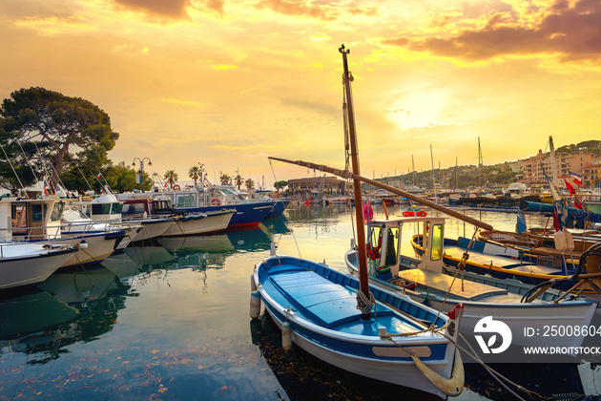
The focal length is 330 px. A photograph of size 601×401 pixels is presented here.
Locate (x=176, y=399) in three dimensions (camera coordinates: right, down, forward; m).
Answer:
(-2.81, 4.50, 7.45)

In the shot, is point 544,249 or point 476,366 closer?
point 476,366

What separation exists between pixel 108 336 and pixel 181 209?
2935 centimetres

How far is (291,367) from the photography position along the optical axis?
8653mm

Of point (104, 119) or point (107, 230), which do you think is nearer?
point (107, 230)

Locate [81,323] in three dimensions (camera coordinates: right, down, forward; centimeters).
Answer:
(-826, 463, 1245)

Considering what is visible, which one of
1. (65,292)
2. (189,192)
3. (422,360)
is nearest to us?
(422,360)

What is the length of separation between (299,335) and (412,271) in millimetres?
5212

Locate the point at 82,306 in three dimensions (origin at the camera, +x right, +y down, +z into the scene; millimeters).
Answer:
(-9558, 4630, 14459)

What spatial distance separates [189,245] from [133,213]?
871 cm

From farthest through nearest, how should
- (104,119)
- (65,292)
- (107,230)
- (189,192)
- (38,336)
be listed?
1. (104,119)
2. (189,192)
3. (107,230)
4. (65,292)
5. (38,336)

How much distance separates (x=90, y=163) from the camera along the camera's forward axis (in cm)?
4947

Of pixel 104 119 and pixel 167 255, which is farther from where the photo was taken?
pixel 104 119

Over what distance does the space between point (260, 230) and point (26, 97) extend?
38164 mm

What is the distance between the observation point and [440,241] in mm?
11984

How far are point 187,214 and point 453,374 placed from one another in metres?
34.7

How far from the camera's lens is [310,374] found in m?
8.18

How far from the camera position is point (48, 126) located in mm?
47019

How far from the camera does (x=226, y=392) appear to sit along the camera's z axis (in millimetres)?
7771

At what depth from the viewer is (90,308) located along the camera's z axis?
46.1 ft

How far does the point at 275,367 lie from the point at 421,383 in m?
3.89

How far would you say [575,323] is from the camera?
7.72 meters

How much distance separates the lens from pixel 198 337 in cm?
1075
